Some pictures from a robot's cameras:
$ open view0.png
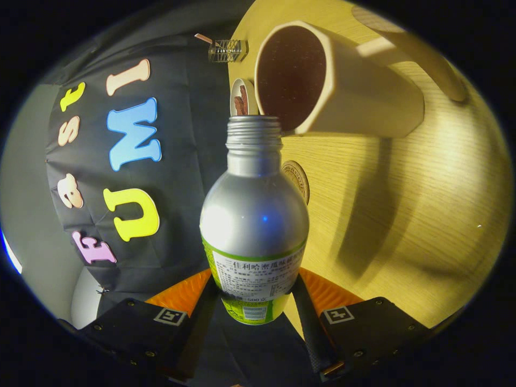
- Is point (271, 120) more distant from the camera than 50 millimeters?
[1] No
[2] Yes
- [2] Yes
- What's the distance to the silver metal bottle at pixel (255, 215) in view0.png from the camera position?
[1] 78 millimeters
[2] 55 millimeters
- [1] 78 millimeters
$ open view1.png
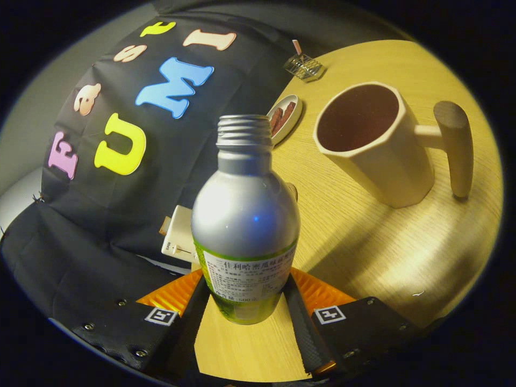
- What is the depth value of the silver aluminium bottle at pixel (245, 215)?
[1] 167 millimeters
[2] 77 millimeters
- [2] 77 millimeters
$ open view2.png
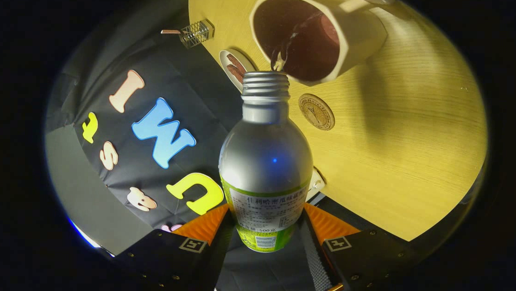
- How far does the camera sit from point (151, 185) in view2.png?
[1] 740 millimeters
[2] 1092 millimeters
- [1] 740 millimeters
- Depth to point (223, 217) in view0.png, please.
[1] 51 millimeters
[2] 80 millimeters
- [2] 80 millimeters
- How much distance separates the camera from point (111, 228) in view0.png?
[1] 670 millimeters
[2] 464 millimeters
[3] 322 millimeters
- [1] 670 millimeters
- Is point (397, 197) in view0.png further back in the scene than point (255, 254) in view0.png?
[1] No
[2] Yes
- [2] Yes
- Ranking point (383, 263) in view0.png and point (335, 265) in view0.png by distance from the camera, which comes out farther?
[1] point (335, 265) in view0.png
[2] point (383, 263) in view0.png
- [1] point (335, 265) in view0.png
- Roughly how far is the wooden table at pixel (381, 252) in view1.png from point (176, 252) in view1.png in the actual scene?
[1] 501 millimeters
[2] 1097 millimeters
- [1] 501 millimeters
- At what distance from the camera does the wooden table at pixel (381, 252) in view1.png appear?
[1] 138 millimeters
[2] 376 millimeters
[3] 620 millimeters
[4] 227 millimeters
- [1] 138 millimeters
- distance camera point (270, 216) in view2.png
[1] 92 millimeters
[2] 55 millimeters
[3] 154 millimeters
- [1] 92 millimeters
